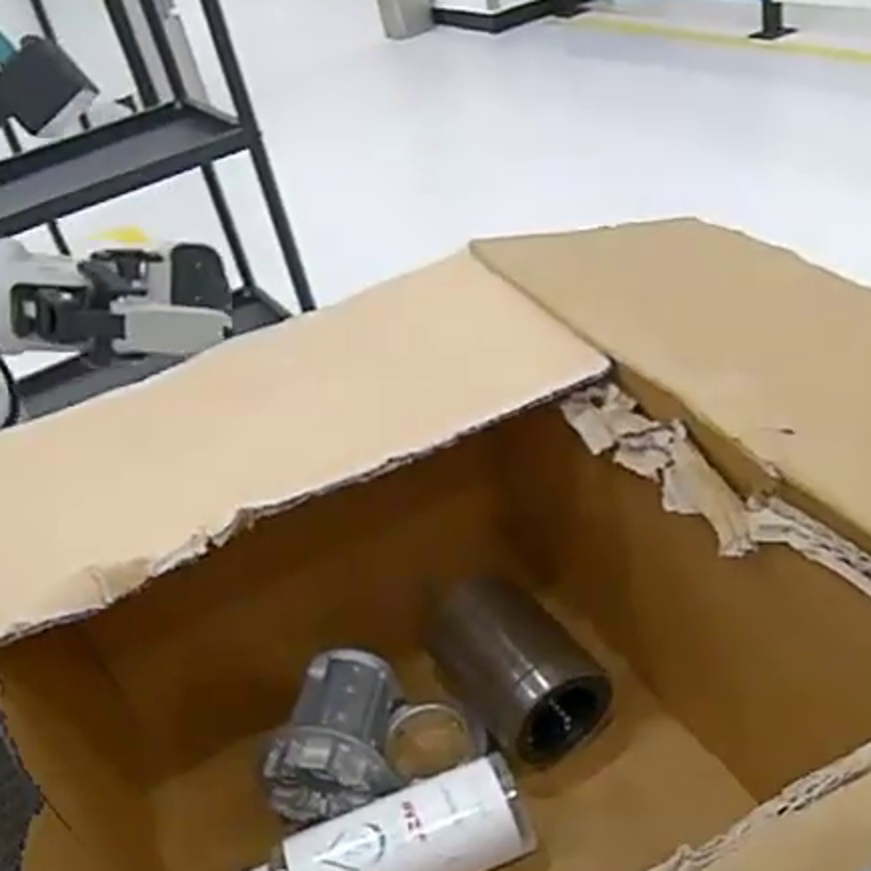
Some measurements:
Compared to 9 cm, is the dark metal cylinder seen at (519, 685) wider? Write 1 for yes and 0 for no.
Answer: 0
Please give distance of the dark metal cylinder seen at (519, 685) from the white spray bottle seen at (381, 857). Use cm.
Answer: 8.1
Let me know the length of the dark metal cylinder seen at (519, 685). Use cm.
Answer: 8.7
